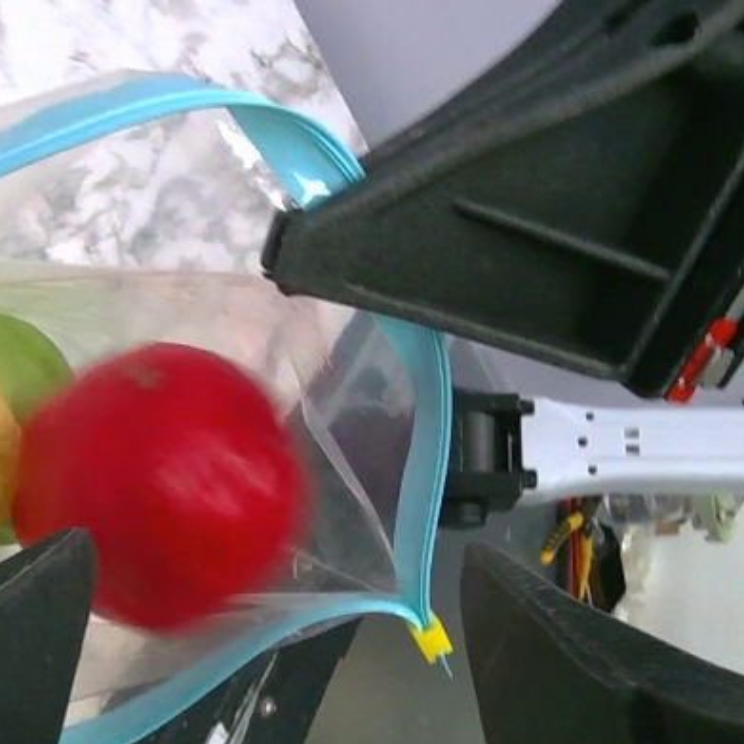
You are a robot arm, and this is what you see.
If we only count the gripper's forward direction, how far is the red fruit at <153, 486> from the fingertips in cm? A rough figure will do. Write numbers in words.
Four centimetres.

With respect to the gripper, is the red fruit at <153, 486> located on the left or on the right?
Left.

